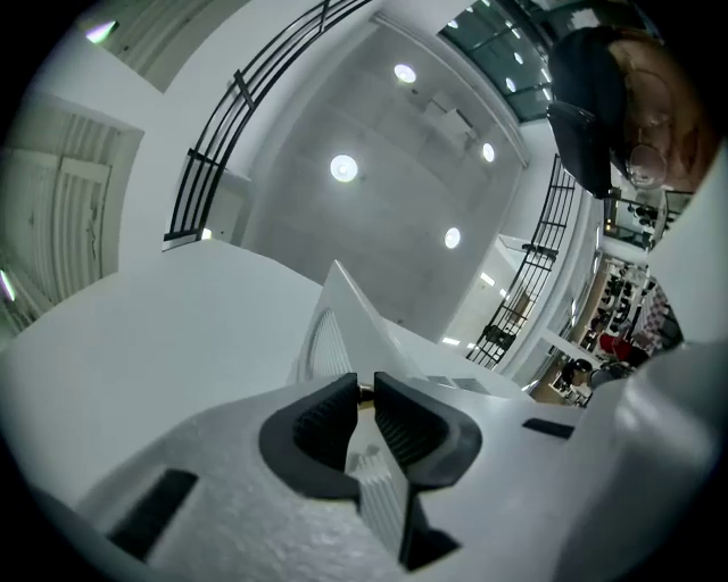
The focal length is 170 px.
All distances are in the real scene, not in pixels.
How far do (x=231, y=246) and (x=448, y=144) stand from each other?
599.7 cm

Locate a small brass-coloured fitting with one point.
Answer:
[364,395]

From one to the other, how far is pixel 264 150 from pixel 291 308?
10.416 feet

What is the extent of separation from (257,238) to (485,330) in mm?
6445

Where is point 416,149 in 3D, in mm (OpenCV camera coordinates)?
(1511, -3973, 3899)

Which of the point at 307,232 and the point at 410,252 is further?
the point at 410,252

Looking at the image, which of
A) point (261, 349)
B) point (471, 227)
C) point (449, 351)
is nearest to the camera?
point (261, 349)

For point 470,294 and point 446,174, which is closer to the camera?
point 446,174

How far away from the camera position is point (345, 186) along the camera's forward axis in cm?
406.4

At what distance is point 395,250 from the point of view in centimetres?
504.1

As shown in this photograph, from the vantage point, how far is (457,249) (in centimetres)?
516.6

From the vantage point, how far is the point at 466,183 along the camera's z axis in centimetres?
440.5

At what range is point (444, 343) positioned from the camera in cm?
606.6

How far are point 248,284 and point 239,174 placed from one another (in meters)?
2.52

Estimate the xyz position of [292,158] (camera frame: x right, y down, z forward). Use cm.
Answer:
(-171.6, -325.3, 343.1)

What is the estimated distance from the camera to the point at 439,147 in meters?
3.89

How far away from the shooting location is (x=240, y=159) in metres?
1.97

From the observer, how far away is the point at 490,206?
4.71 m
